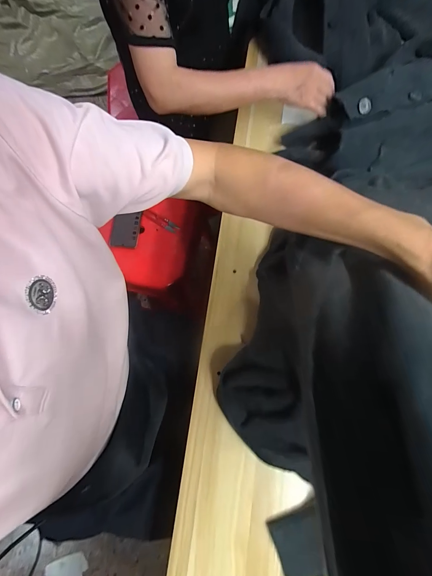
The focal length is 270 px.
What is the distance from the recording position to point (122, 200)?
0.856 feet

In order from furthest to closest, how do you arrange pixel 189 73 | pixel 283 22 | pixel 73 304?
pixel 283 22, pixel 189 73, pixel 73 304

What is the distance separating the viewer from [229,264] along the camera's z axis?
0.516m

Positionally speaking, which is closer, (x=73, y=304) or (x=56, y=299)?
(x=56, y=299)

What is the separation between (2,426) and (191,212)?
24.47 inches

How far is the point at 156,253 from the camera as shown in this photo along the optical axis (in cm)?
70.9

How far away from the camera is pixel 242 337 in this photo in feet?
1.584

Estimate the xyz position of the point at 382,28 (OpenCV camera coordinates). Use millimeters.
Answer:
(355, -564, 585)

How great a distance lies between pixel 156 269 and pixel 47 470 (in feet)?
1.606

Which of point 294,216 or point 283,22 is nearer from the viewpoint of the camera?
point 294,216

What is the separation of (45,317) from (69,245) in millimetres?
74

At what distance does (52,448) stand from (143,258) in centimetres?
50.1

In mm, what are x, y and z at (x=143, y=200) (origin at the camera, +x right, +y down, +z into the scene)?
(-79, -94, 280)

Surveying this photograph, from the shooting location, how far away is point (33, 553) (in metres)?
0.414

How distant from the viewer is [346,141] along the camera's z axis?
0.484 meters

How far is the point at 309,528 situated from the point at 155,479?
0.246 metres

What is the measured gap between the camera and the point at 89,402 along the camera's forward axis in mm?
339

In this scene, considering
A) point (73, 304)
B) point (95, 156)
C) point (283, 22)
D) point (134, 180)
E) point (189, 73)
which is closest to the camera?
point (95, 156)

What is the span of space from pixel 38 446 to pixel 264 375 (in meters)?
0.299

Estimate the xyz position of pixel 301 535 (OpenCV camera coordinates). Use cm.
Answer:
(11.8, 34.9, 42.4)

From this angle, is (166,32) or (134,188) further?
(166,32)

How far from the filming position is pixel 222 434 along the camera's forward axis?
46.1 cm

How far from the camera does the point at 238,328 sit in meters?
0.490
